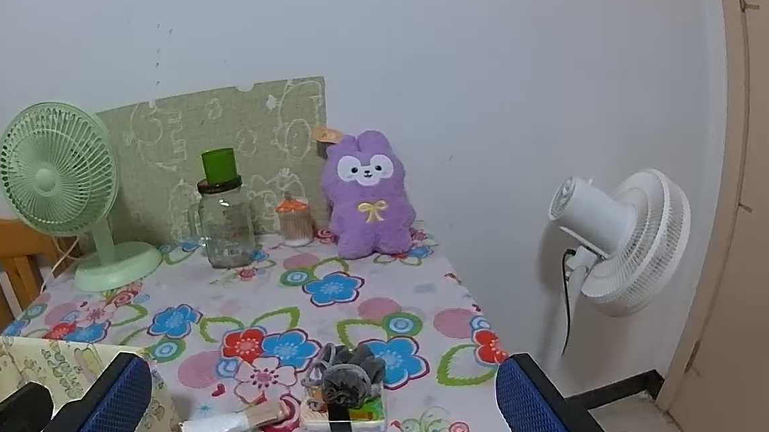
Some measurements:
Q: To stop the white floor fan from being pushed sideways into the purple plush, which side of the white floor fan should a stopper go on, right or left, as the camera sees it?
A: Left
Q: If you subtract the horizontal image position of the purple plush from that of the white floor fan, measured from the left edge, is the result positive?
A: Yes
